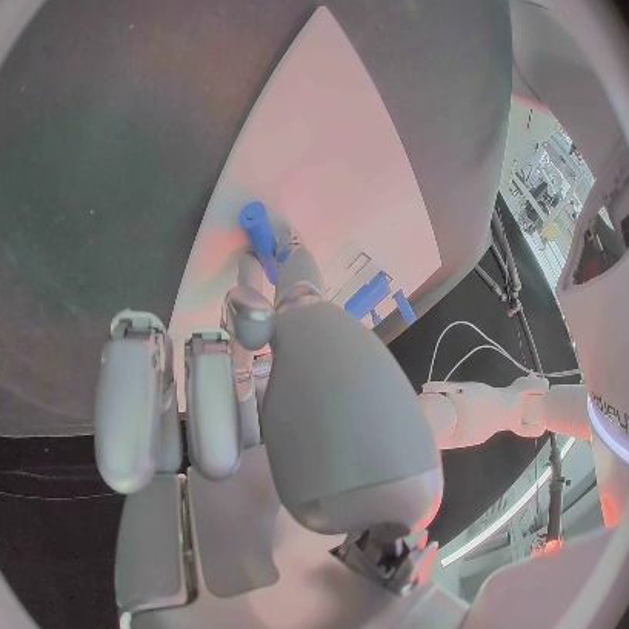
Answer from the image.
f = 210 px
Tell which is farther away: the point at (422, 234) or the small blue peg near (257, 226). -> The point at (422, 234)
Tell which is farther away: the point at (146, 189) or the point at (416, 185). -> The point at (416, 185)
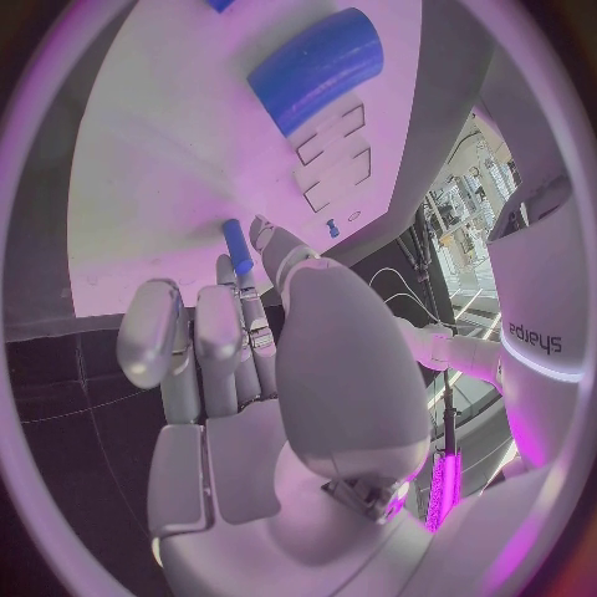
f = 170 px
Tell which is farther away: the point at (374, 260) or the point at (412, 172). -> The point at (374, 260)
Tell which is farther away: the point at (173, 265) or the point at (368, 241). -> The point at (368, 241)
